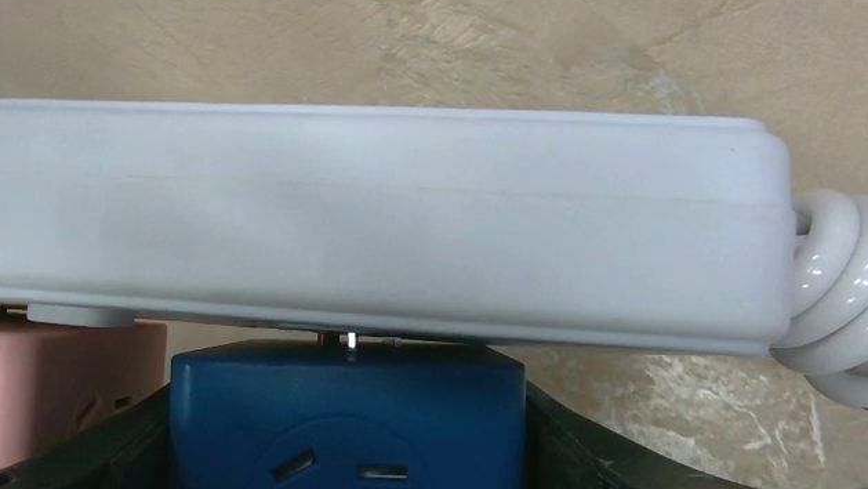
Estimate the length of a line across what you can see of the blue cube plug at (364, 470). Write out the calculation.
Actual span ≈ 5.4 cm
Endpoints: (174, 470), (525, 470)
Span in the image = 525 - 174 = 351 px
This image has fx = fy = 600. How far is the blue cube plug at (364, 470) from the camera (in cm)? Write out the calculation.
Depth = focal length · actual span / span in the image = 600 · 5.4 / 351 = 9.2 cm
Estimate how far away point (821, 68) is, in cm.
18.1
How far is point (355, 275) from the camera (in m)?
0.081
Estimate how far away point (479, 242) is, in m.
0.080
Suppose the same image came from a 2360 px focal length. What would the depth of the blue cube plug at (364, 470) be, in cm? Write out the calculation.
Depth = focal length · actual span / span in the image = 2360 · 5.4 / 351 = 36.3 cm
